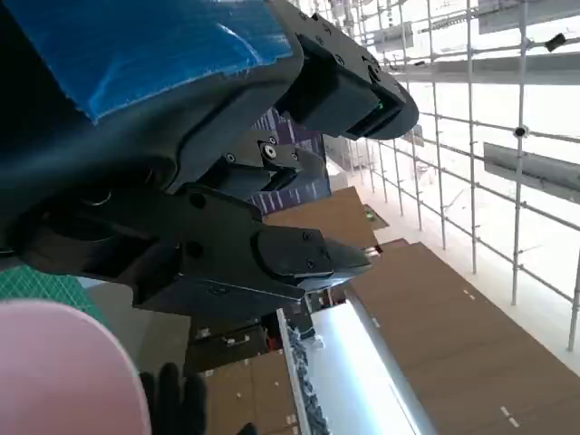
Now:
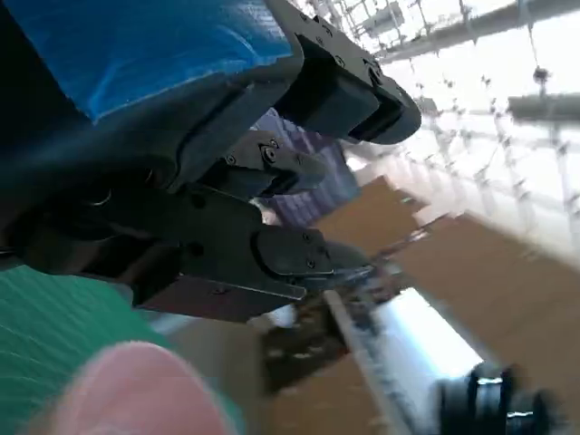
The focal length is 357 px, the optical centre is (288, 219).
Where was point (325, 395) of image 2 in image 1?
[246, 385]
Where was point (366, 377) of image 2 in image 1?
[290, 375]
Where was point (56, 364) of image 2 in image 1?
out of view
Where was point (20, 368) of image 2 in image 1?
out of view
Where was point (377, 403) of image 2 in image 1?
[294, 403]
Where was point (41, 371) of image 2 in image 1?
out of view
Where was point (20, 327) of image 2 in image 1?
out of view
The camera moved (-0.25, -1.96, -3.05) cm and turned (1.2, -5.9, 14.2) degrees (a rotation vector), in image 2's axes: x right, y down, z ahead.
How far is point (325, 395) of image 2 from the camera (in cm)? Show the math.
In image 1: (246, 385)
Lens distortion: small
Without the rotation = (246, 385) rotated by (-1.2, 5.9, -14.2) degrees = (326, 395)
Shift in x = 326 - 325 = 1 px, too small to triangulate
Depth by eye ≈ 233.6 cm
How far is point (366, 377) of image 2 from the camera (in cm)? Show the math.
In image 1: (290, 375)
Lens distortion: small
Without the rotation = (290, 375) rotated by (-1.2, 5.9, -14.2) degrees = (367, 376)
Shift in x = 367 - 366 = 1 px, too small to triangulate
Depth by eye ≈ 232.5 cm
